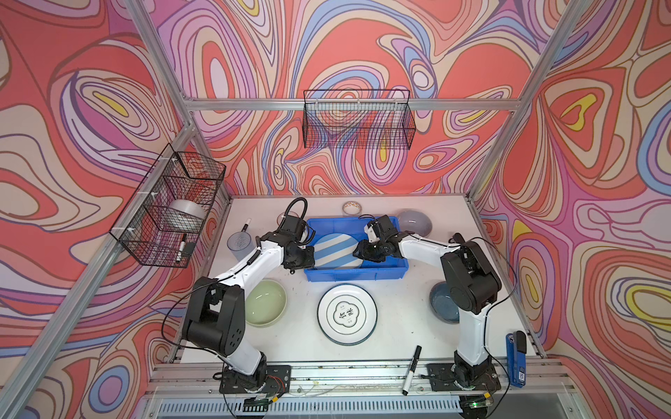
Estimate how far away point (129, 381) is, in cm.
67.2
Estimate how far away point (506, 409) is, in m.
0.689
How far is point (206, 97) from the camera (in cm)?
91.4
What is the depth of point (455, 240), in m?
1.029
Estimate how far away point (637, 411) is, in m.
0.579
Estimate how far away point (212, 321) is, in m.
0.461
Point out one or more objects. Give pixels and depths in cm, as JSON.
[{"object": "white tape roll", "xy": [180, 214], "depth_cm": 70.8}]
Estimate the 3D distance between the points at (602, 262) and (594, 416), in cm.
42.0
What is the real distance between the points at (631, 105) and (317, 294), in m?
0.970
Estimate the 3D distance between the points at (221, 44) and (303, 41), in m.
0.258
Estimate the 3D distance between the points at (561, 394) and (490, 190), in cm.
75.9
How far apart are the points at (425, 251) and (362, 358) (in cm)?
40.5
